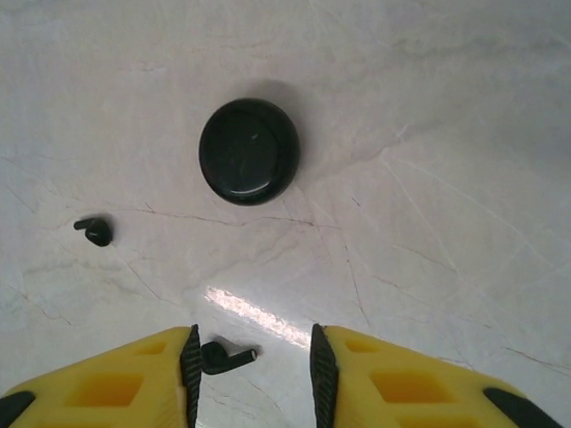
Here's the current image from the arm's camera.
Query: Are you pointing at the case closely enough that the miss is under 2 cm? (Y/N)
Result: Y
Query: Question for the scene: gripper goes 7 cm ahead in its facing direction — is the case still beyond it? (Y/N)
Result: Y
